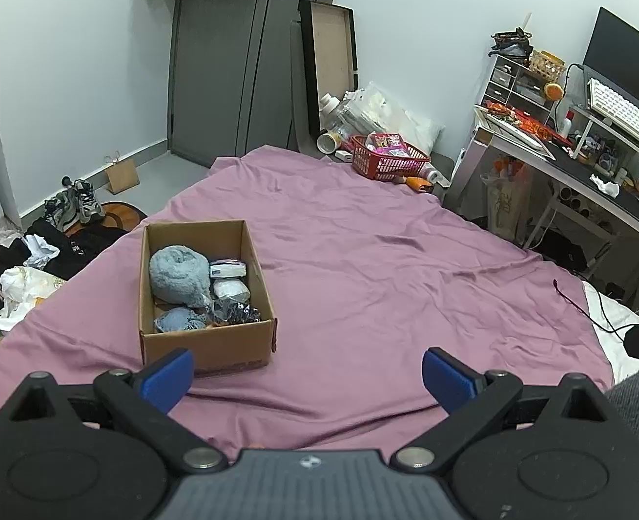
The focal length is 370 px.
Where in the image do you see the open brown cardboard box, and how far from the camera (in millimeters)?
[211, 349], 403 millimeters

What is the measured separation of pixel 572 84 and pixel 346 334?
1.10 m

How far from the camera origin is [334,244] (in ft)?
2.21

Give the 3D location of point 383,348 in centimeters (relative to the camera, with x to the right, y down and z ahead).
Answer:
(9.3, 12.8, 51.0)

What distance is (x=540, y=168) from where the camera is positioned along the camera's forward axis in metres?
0.73

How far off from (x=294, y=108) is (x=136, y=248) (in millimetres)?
618

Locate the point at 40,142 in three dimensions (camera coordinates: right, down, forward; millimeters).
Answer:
(-1085, -464, 1059)

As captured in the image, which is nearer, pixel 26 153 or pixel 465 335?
pixel 465 335

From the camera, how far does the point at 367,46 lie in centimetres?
116.7

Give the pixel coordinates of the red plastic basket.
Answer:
[389,163]

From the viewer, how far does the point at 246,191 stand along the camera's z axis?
75.6cm

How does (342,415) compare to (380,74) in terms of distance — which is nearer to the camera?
(342,415)

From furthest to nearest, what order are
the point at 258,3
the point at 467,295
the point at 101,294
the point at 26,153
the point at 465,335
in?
the point at 258,3 → the point at 26,153 → the point at 467,295 → the point at 465,335 → the point at 101,294

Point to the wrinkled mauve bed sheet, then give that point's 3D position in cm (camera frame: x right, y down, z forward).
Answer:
[386, 271], at (12.1, 2.0, 64.5)

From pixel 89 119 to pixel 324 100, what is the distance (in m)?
1.03

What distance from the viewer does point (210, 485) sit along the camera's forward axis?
0.05 metres

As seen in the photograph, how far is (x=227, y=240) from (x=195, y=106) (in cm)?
137.3

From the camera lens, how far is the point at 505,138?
0.74 m

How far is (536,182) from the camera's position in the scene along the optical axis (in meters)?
1.04

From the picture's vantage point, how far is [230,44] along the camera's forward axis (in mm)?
1361
